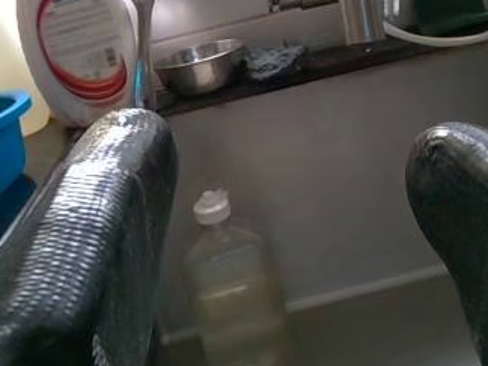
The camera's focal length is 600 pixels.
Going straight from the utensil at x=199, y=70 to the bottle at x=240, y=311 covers 8.1 in.
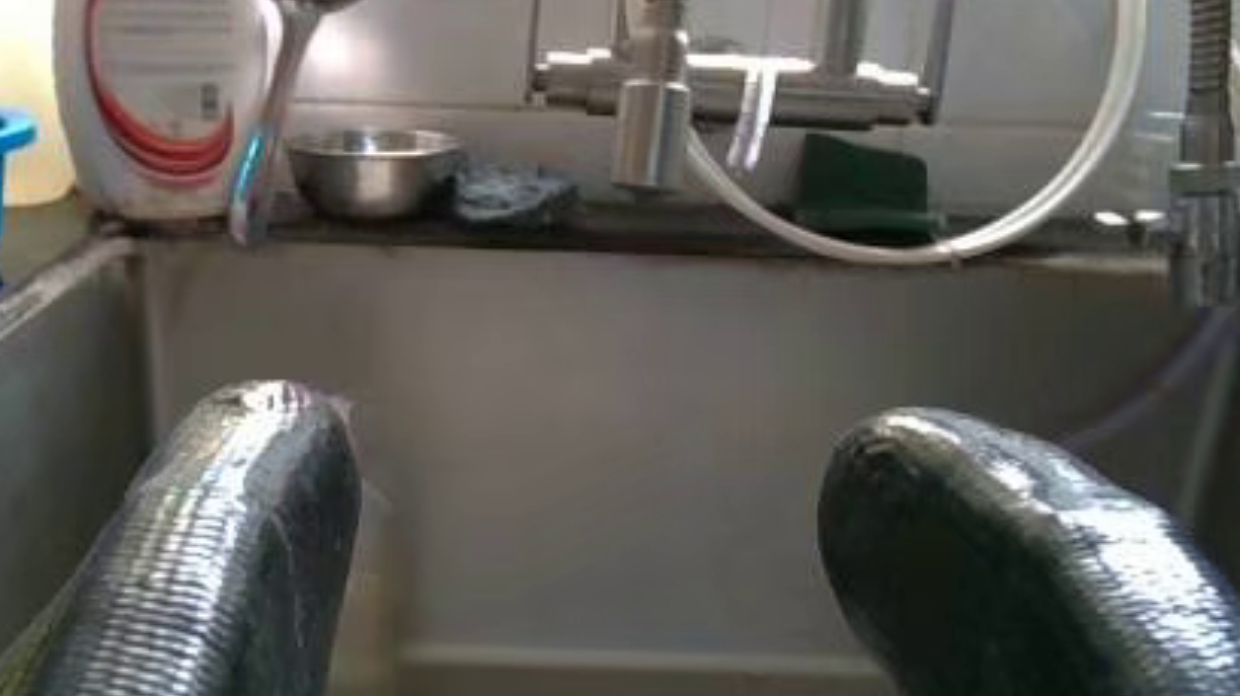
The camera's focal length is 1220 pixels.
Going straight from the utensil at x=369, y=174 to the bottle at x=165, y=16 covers 4.4 in.
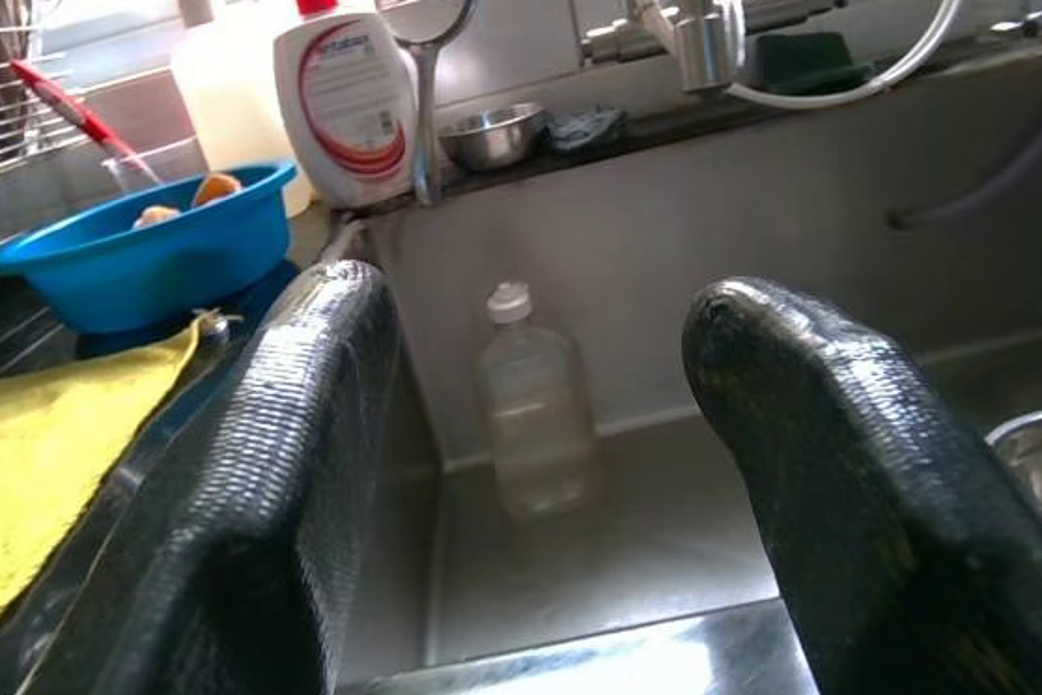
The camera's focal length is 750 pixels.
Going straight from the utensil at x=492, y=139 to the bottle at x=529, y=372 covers 6.5 in.
